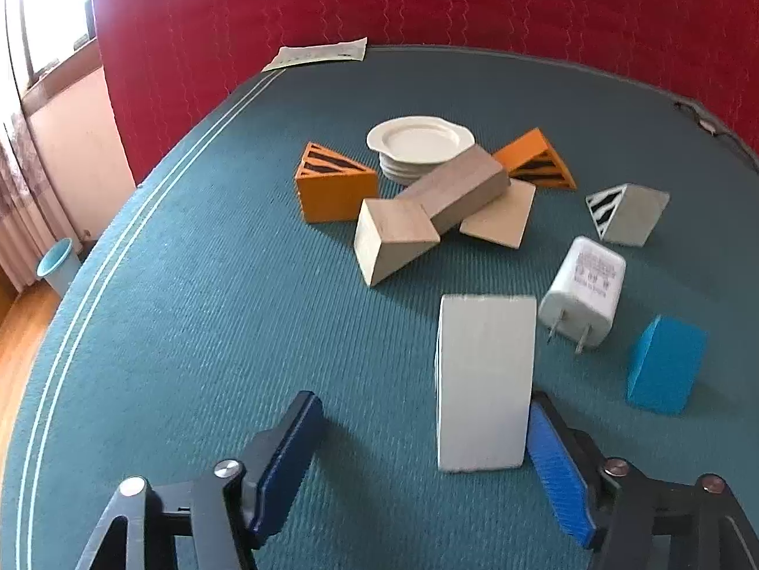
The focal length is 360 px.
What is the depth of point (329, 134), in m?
0.26
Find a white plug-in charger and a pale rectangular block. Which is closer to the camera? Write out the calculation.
White plug-in charger: pixel (578, 306), depth: about 13.2 cm
Pale rectangular block: pixel (485, 348), depth: about 10.7 cm
Depths: 10.7 < 13.2
Answer: pale rectangular block
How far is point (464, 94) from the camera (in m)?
0.32
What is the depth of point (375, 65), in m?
0.38
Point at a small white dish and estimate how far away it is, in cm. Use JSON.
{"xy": [408, 139], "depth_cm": 21.0}
